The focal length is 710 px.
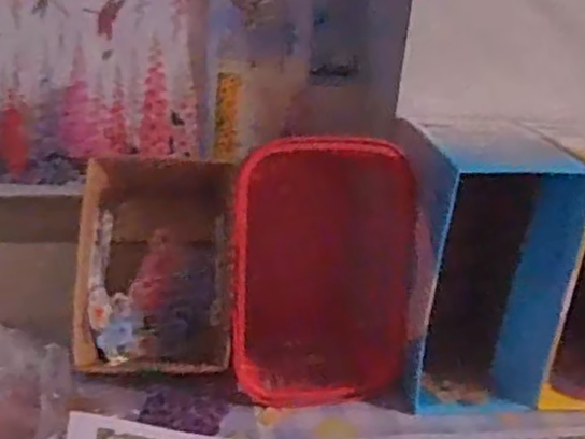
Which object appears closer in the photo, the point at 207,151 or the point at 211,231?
the point at 211,231

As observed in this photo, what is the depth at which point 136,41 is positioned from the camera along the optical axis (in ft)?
2.248

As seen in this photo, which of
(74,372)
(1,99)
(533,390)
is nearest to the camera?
(74,372)

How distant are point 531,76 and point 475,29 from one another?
0.259ft

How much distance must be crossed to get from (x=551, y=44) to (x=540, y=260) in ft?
0.733

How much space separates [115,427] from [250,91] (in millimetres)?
349

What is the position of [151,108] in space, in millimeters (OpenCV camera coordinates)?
(-141, -111, 701)

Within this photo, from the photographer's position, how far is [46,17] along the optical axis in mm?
665

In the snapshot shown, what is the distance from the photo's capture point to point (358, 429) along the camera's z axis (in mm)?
578

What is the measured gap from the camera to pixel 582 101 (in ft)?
2.305

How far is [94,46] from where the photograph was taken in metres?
0.679

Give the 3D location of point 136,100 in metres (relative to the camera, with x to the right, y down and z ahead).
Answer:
(-0.154, -0.117, 0.696)

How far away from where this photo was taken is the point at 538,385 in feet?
1.982

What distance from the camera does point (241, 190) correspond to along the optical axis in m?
0.561

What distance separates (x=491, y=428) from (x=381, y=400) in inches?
3.72

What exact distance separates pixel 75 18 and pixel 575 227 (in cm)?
48.6

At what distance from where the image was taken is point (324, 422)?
1.931ft

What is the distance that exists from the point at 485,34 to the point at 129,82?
34.3 centimetres

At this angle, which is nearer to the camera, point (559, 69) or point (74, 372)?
point (74, 372)

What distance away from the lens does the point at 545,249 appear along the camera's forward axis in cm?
58.4

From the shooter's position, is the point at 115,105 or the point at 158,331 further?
the point at 115,105

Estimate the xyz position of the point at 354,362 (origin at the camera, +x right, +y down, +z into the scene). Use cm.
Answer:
(5.5, 12.8, 63.4)

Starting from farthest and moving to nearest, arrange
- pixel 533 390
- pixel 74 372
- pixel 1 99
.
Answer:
pixel 1 99, pixel 533 390, pixel 74 372
